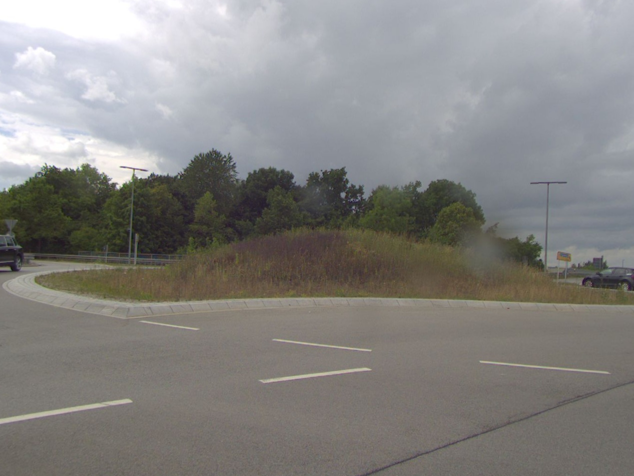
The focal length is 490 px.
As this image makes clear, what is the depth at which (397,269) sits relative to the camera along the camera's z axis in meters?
21.0

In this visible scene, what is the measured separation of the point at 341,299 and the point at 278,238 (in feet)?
33.4

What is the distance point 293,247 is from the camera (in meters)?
21.8

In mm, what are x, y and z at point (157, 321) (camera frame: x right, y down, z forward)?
(-2974, 1496, 8861)

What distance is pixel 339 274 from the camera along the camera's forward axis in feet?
65.1

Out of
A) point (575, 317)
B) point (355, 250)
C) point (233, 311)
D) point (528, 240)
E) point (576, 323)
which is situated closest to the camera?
point (233, 311)

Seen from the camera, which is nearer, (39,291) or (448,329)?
(448,329)

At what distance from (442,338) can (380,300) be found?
5319 mm

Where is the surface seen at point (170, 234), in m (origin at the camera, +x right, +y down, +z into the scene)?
(-18.40, -0.42, 60.11)

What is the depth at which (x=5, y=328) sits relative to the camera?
7450 mm

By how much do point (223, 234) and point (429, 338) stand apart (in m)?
54.5

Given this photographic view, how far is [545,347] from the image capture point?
8.43m

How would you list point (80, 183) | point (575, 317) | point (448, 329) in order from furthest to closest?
point (80, 183) → point (575, 317) → point (448, 329)

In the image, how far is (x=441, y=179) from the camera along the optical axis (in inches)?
2983

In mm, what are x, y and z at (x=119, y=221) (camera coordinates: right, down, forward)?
(-23398, -1914, 55890)

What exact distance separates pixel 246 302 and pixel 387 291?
5.27 metres

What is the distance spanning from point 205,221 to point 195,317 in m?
53.7

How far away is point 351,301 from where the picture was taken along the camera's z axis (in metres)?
13.6

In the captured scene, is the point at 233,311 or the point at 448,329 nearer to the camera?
the point at 448,329

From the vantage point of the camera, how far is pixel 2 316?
8509mm

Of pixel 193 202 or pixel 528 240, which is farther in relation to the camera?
pixel 528 240

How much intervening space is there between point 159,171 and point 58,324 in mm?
64284

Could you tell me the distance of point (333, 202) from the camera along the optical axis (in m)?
71.3
